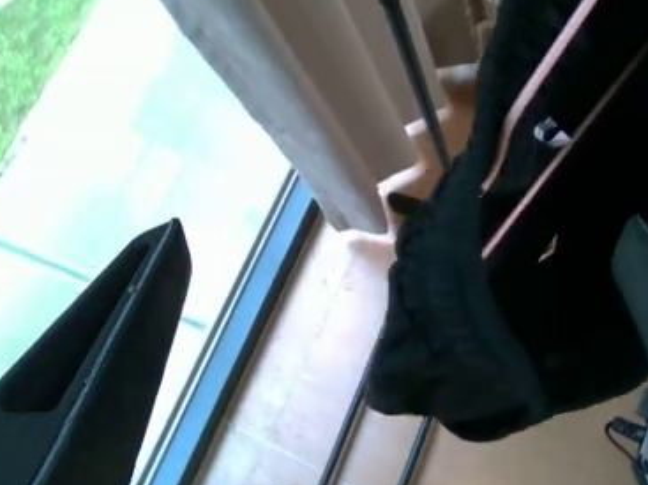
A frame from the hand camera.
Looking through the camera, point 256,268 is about one hundred forty-five centimetres away.
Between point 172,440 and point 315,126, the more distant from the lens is point 172,440.
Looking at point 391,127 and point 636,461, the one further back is point 391,127.
